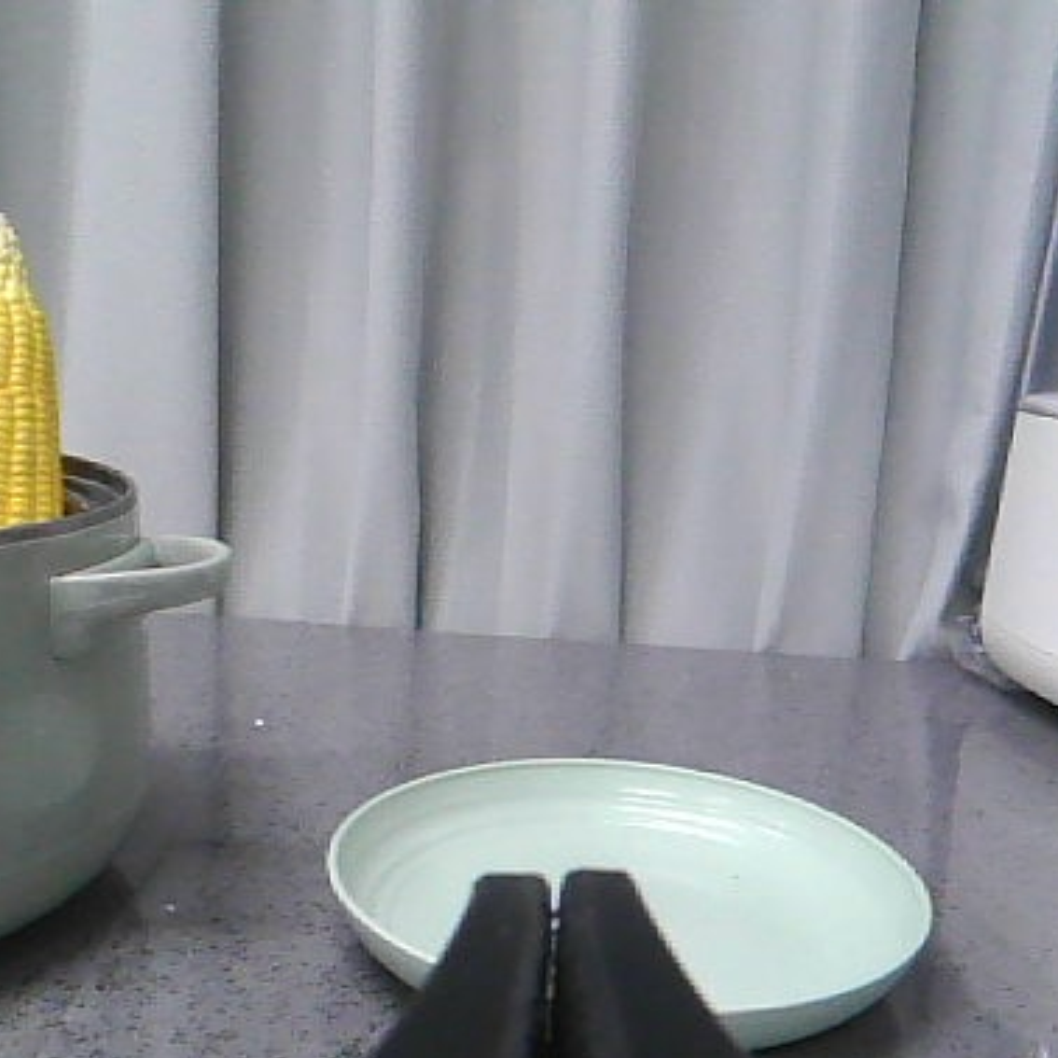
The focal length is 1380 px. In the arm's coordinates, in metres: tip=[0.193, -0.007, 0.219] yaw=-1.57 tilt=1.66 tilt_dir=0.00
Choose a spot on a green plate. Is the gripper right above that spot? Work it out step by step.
Green plate: at (757, 902)
Going straight down, the gripper lands: below the picture
Gap right in the picture ≈ 0.081 m
Gap up in the picture ≈ 0.328 m
Picture right, in the arm's axes = (cos(yaw), sin(yaw)) = (cos(-1.57), sin(-1.57)) = (0.001, -1.000)
Picture up, in the arm's axes = (-sin(yaw), cos(yaw)) = (1.000, 0.001)
Move = gap right * picture right + gap up * picture up = 0.081 * (0.001, -1.000) + 0.328 * (1.000, 0.001) = (0.328, -0.081) m
New position = tip + move = (0.193, -0.007) + (0.328, -0.081) = (0.521, -0.088) m
Distance to move = sqrt(0.328^2 + (-0.081)^2) = 0.338 m
Lined up (within 0.02 m)? 0.338 >= 0.02, so no
